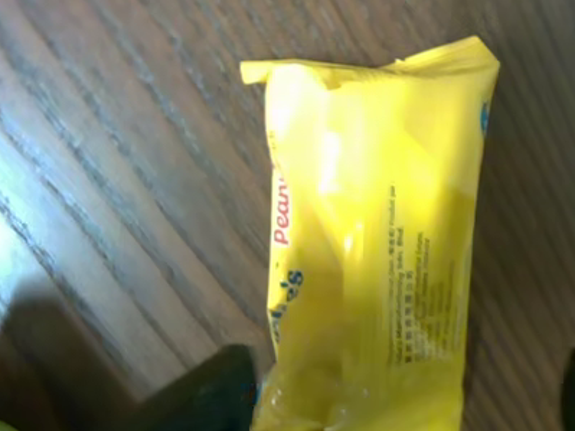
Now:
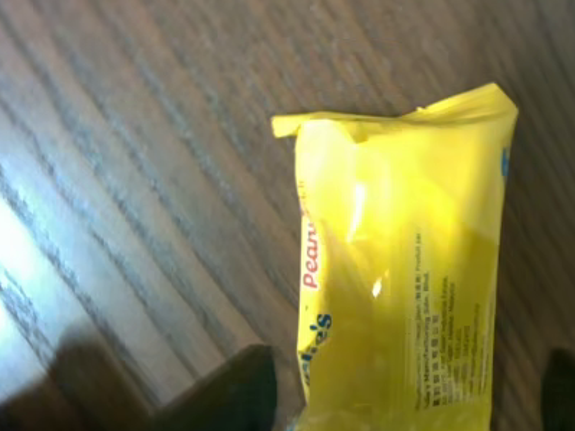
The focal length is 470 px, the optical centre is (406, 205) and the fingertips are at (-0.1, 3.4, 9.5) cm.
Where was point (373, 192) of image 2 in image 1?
[347, 143]
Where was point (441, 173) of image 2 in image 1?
[418, 126]
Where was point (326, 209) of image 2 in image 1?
[296, 159]
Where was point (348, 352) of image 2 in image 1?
[318, 308]
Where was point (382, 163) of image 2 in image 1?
[356, 112]
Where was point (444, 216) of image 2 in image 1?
[420, 170]
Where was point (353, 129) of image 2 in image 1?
[326, 74]
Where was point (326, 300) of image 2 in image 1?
[297, 256]
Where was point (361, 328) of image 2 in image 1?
[332, 284]
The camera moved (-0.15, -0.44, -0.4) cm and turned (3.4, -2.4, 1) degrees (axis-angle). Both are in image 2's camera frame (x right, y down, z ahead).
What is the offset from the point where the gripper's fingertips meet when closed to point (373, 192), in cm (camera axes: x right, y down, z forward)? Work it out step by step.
Match in image 1: (347, 143)
Lens distortion: small
Without the rotation = (347, 143) rotated by (-3.4, 2.4, -1) degrees = (366, 172)
Shift in y = 172 − 192 = -20 px
Pixels from centre = 172 − 205 = -33 px
Depth = (focal length × move down − pixels from centre × move ahead) / shift = (470 × (-0.44) − (-33) × (-0.4)) / (-20) = (-206.8 − 13.2) / (-20) = -220 / (-20) = 11.0 cm
Right of the camera = (x − centre x) × depth / focal length = (373 − 406) × 11.0 / 470 = -0.8 cm
Down from the camera = (y − centre y) × depth / focal length = (192 − 205) × 11.0 / 470 = -0.3 cm
Offset = (right, down, depth) − fingertips = (-0.8, -0.3, 11.0) − (-0.1, 3.4, 9.5) = (-0.7, -3.7, 1.5) cm
Would the fingertips close on that exact spot? no
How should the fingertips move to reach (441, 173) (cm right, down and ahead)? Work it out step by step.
Match in image 1: (418, 126)
Lens distortion: small
Without the rotation = (418, 126) rotated by (-3.4, 2.4, -1) degrees = (436, 154)
Shift in y = 154 − 173 = -19 px
Pixels from centre = 154 − 205 = -51 px
Depth = (focal length × move down − pixels from centre × move ahead) / shift = (470 × (-0.44) − (-51) × (-0.4)) / (-19) = (-206.8 − 20.4) / (-19) = -227.2 / (-19) = 12.0 cm
Right of the camera = (x − centre x) × depth / focal length = (441 − 406) × 12.0 / 470 = 0.9 cm
Down from the camera = (y − centre y) × depth / focal length = (173 − 205) × 12.0 / 470 = -0.8 cm
Offset = (right, down, depth) − fingertips = (0.9, -0.8, 12.0) − (-0.1, 3.4, 9.5) = (1.0, -4.2, 2.5) cm
Would the fingertips close on that exact spot? no
